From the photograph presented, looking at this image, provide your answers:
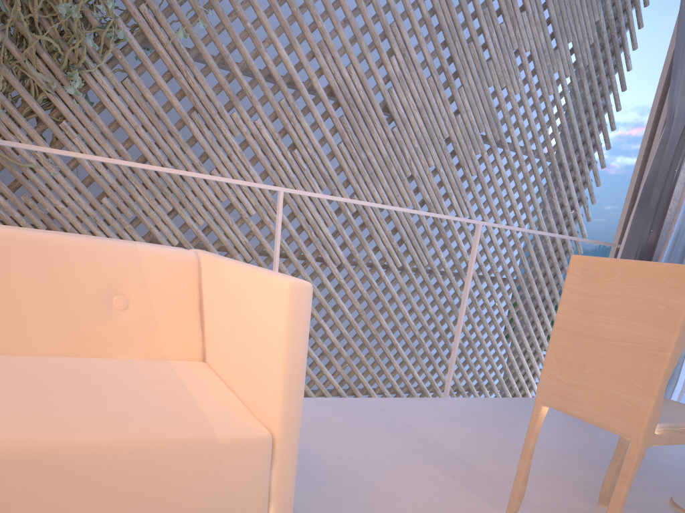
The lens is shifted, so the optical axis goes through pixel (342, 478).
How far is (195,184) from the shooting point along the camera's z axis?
100 inches

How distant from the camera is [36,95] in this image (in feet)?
7.11

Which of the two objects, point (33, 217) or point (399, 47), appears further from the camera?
point (399, 47)

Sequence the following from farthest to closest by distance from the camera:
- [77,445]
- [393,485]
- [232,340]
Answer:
[393,485]
[232,340]
[77,445]

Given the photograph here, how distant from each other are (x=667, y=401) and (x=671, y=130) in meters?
1.12

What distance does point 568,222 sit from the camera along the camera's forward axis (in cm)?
385

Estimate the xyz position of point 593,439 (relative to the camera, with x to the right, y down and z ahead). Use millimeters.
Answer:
(647, -97, 1417)

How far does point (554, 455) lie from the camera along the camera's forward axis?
1.25m

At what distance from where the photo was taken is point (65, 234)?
0.74 meters

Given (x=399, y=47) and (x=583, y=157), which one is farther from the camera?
(x=583, y=157)

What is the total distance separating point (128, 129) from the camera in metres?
2.33

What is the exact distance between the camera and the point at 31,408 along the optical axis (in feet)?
1.65

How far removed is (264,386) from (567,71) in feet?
12.8

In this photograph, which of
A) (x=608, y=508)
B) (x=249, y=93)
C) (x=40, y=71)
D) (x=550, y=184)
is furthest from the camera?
(x=550, y=184)

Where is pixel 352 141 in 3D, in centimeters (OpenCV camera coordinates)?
(5, -174, 284)

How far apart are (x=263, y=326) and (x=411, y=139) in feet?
9.87

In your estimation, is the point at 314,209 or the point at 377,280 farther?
the point at 377,280

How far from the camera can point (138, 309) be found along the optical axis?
0.77m

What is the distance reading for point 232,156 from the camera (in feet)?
8.45

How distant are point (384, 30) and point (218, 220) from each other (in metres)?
1.26

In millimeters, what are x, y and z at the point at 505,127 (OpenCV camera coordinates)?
(1316, -2833, 4446)

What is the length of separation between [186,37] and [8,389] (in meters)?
2.41

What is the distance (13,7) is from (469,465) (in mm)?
2354
